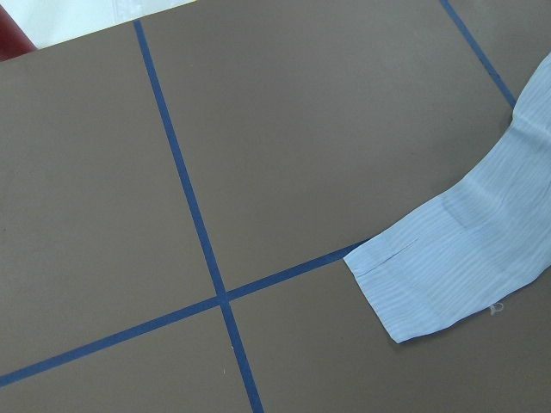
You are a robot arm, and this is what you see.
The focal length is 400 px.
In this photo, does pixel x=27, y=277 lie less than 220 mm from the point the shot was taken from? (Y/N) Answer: N
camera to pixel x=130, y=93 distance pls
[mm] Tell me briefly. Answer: The range from the camera to pixel x=130, y=93 is 513 mm.
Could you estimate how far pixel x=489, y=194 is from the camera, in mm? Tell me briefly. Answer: Pixel x=489, y=194 has a depth from the camera of 445 mm.
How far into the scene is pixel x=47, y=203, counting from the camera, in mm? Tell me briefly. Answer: Looking through the camera, pixel x=47, y=203 is about 466 mm away.
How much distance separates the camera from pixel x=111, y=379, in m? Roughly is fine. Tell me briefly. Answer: The distance between the lens and pixel x=111, y=379 is 0.40 m.
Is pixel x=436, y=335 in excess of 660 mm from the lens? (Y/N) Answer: N
